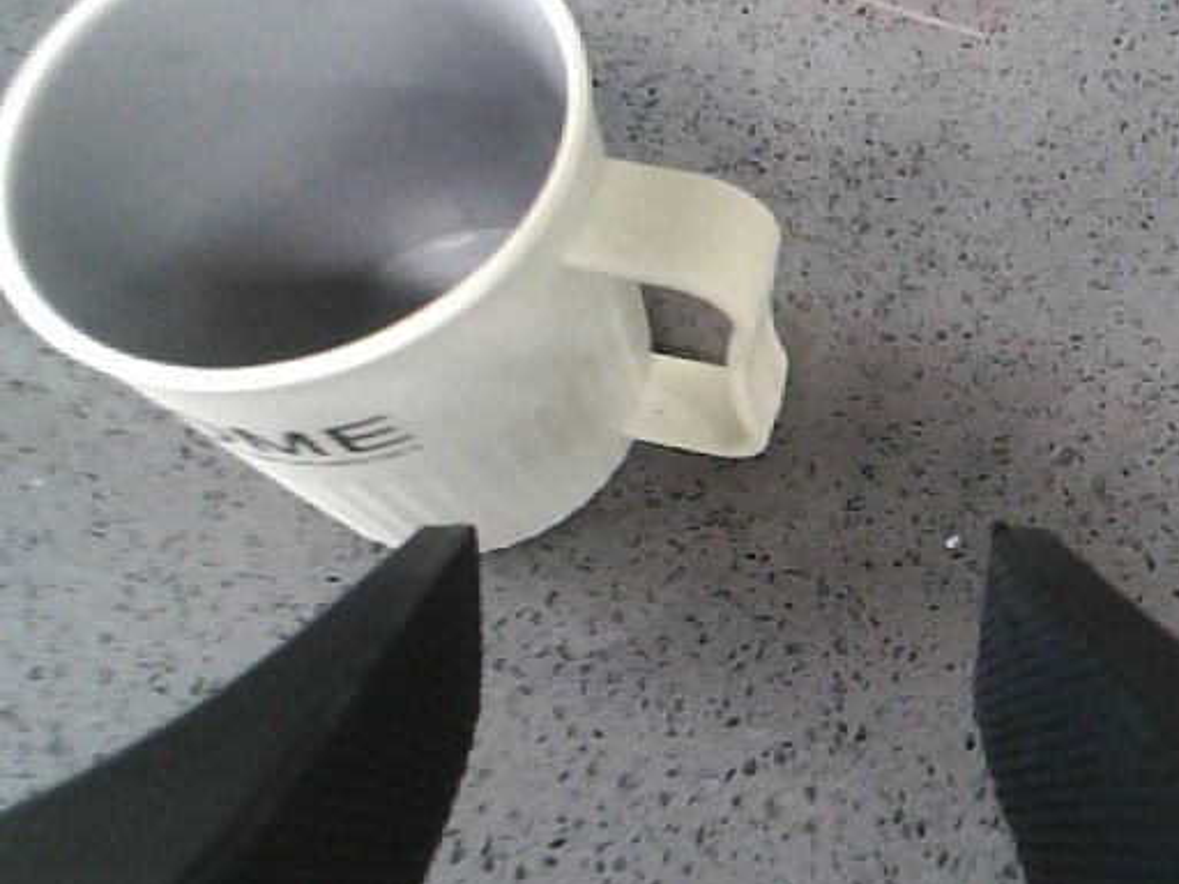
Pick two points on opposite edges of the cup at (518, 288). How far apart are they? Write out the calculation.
Real size ≈ 13.0 cm
Edges: (67, 14), (765, 439)
Size in the image = √((765 - 67)² + (439 - 14)²) = 817 px
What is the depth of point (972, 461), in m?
0.232
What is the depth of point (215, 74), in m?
0.185
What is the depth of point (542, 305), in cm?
15.9
